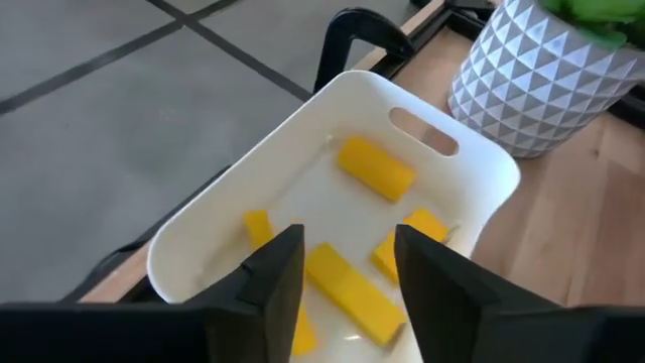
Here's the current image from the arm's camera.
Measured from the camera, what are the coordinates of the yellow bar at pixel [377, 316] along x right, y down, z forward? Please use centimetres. (3.4, 8.5, 21.1)
